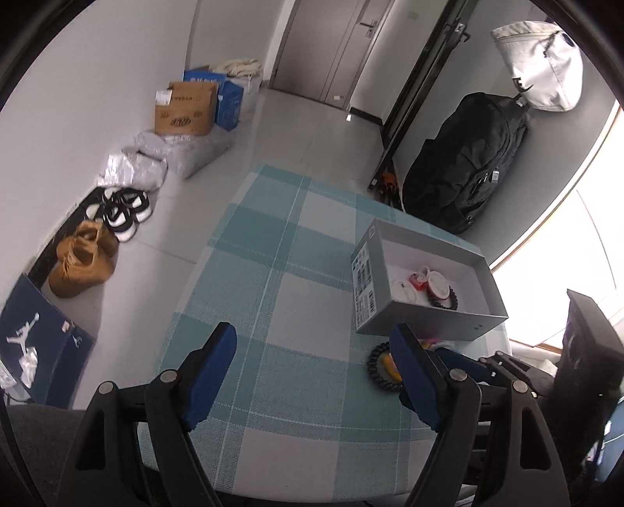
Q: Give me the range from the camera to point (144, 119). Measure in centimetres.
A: 72.3 centimetres
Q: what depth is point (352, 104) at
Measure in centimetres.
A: 204.5 centimetres
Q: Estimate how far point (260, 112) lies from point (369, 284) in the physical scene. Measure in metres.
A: 1.794 metres
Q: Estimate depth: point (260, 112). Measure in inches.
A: 59.3 inches
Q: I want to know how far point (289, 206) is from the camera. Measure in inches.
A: 11.7 inches
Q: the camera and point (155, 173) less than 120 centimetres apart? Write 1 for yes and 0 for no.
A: 1
